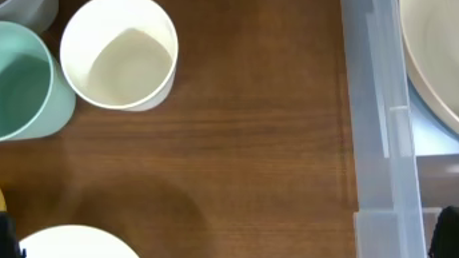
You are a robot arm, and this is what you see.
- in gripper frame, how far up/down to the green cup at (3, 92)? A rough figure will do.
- The gripper should go 9cm down.
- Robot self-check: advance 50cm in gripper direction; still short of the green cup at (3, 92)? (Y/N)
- N
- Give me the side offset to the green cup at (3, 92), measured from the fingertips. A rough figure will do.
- Approximately 18cm left.
